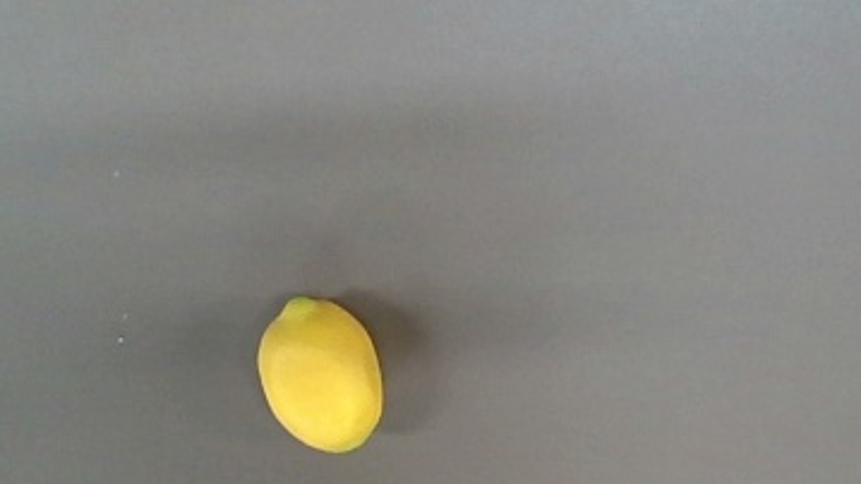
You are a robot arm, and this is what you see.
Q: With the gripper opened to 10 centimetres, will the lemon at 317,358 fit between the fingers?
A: yes
